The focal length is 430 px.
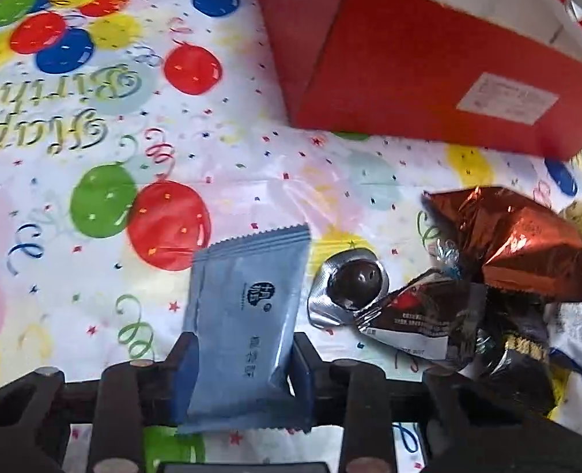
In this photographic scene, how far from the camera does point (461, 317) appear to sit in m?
0.18

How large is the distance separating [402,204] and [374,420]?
19.1 cm

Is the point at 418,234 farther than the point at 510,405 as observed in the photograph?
Yes

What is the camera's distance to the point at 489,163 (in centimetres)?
29.8

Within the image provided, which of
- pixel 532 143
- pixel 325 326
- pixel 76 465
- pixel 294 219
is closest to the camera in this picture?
pixel 76 465

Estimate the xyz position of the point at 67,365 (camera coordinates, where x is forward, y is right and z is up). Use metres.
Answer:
(0.161, -0.094, -0.056)

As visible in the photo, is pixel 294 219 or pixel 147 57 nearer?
pixel 294 219

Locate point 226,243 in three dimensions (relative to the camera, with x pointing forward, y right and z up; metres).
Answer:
(0.166, -0.025, -0.003)

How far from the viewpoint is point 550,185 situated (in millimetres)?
313

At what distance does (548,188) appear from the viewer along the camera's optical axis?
31.0 centimetres

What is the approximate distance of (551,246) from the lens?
0.621 feet

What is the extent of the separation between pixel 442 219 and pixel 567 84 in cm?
13.5

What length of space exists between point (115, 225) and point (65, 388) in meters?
0.12

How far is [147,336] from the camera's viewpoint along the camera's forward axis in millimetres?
178

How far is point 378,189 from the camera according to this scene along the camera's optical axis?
0.25 m

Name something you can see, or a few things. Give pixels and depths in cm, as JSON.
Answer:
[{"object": "grey-blue snack packet", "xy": [248, 316], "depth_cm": 15.0}]

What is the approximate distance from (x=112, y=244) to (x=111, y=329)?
0.04 metres

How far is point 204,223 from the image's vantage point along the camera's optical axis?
0.21 metres
